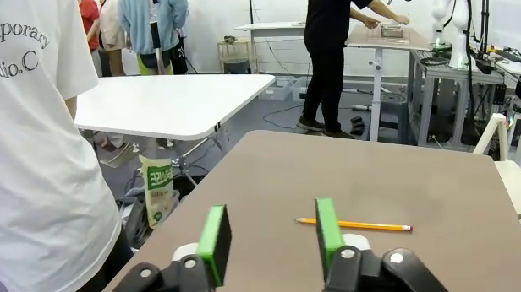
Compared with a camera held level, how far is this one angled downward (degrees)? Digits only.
29
